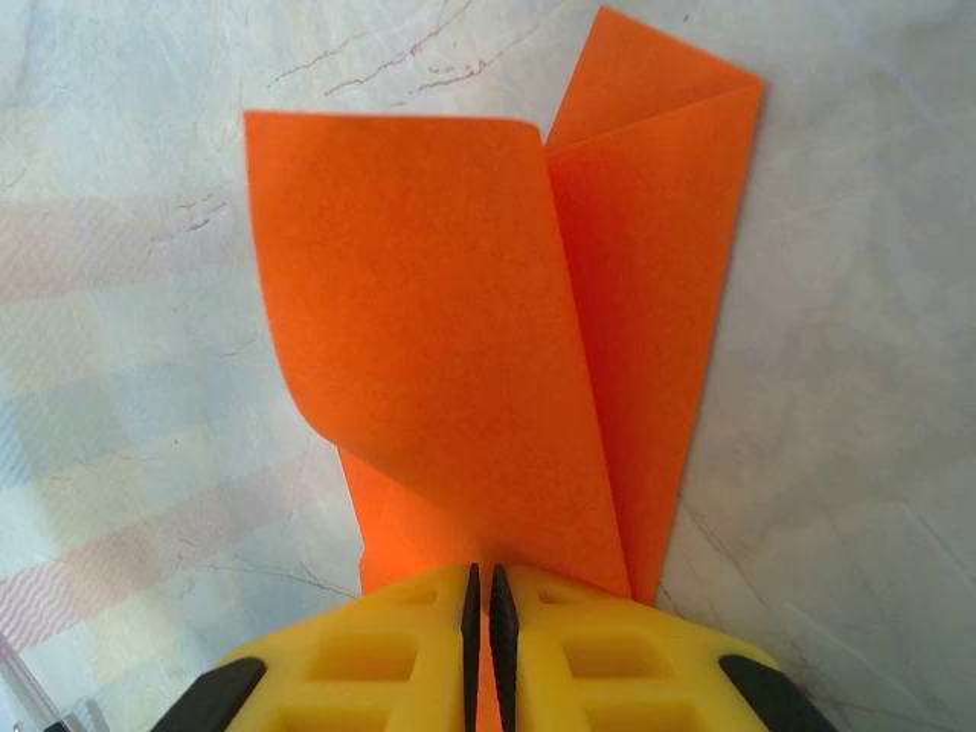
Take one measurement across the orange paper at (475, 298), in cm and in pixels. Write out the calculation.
Real span ≈ 5.3 cm
Opposite edges: (263, 289), (715, 309)
Span in pixels = sqrt((715 - 263)^2 + (309 - 289)^2) = 452 px
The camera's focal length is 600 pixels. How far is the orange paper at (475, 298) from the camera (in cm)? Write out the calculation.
Depth = focal length * real span / span in pixels = 600 * 5.3 / 452 = 7.0 cm
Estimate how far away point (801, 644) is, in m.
0.07
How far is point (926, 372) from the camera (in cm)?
5.2
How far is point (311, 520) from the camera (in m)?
0.12
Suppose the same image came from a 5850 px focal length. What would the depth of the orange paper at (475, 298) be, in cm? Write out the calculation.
Depth = focal length * real span / span in pixels = 5850 * 5.3 / 452 = 68.6 cm
